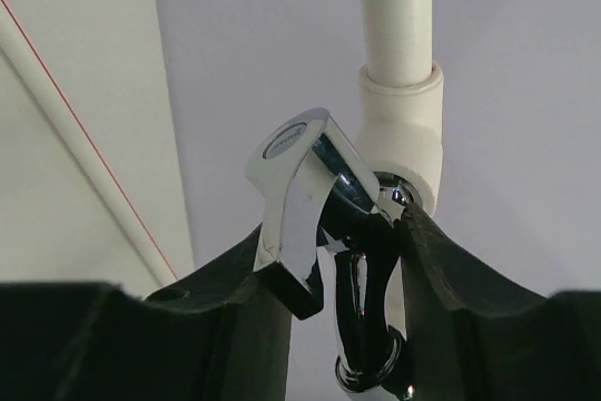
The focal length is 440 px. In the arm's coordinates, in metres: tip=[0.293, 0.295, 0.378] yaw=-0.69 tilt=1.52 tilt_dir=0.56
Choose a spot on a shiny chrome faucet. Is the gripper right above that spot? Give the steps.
Shiny chrome faucet: at (327, 202)
Going straight down, the gripper lands at: (349, 210)
Gap right in the image: about -0.038 m
Gap up in the image: about -0.008 m
Image right, in the arm's axes = (cos(yaw), sin(yaw)) = (cos(-0.69), sin(-0.69)) = (0.771, -0.637)
Image up, in the arm's axes = (-sin(yaw), cos(yaw)) = (0.637, 0.771)
Move = gap right * image right + gap up * image up = -0.038 * (0.771, -0.637) + (-0.008) * (0.637, 0.771) = (-0.034, 0.018) m
New position = tip + move = (0.293, 0.295) + (-0.034, 0.018) = (0.259, 0.313) m
Length of the move = sqrt((-0.034)^2 + 0.018^2) = 0.038 m
Lined up (within 0.02 m)? 0.038 >= 0.02, so no
